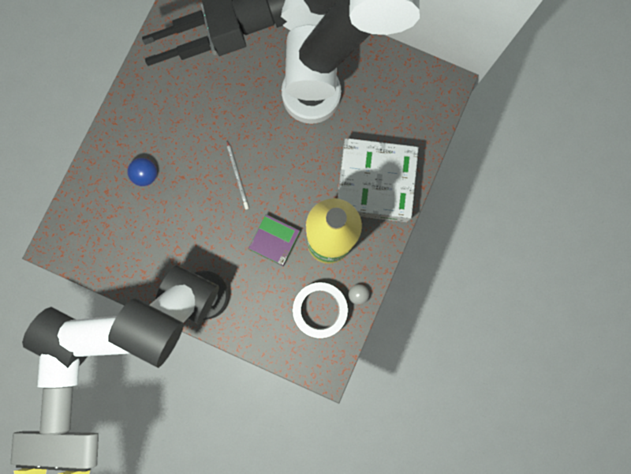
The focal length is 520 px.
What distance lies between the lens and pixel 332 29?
78.2cm

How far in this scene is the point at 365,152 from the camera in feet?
3.354

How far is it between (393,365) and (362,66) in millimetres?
1013

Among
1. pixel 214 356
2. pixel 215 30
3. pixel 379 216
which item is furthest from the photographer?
pixel 214 356

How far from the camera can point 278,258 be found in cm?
102.4

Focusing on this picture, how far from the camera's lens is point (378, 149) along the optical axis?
1.023 m

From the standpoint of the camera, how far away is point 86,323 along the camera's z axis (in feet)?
2.526

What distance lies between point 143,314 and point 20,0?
169.7cm

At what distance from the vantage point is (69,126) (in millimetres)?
1812

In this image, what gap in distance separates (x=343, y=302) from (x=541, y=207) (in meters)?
1.102

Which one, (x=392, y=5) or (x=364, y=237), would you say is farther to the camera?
(x=364, y=237)

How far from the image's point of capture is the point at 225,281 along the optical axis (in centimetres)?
103.6

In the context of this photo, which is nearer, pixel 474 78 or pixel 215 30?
pixel 215 30

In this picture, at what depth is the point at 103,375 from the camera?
171.1cm

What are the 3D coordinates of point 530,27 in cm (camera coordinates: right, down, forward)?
(77.2, -75.3, 187.0)

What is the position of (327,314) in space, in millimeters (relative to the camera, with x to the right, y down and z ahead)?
(24, 155, 1037)

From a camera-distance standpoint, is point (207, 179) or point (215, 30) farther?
point (207, 179)

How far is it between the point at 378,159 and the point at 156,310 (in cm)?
51.3

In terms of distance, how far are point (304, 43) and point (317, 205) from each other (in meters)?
0.285

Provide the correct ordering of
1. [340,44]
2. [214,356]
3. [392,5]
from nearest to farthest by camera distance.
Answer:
[392,5] → [340,44] → [214,356]

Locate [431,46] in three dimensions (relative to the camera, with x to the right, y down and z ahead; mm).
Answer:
(239, -394, 1076)

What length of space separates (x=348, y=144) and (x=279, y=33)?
0.300 meters

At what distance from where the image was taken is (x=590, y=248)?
177.5 cm
